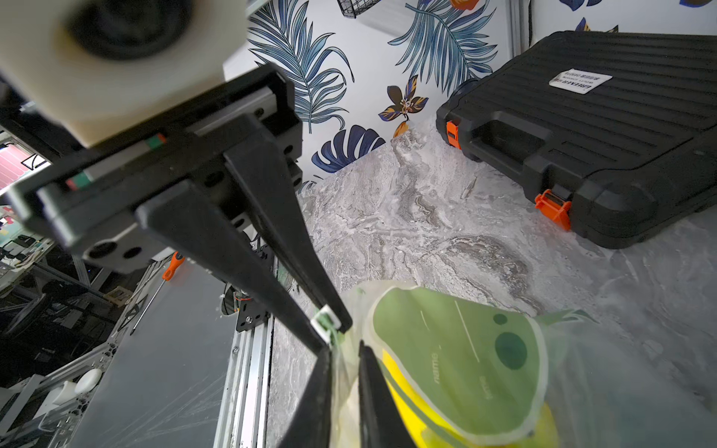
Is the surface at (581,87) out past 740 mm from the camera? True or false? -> false
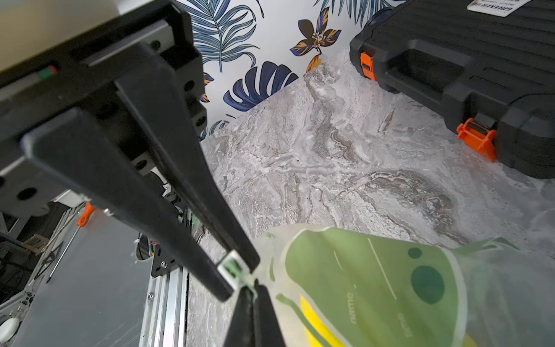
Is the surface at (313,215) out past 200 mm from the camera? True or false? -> true
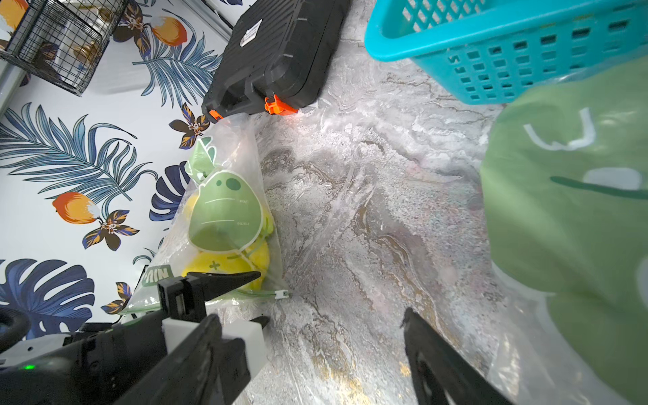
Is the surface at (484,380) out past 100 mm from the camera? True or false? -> false
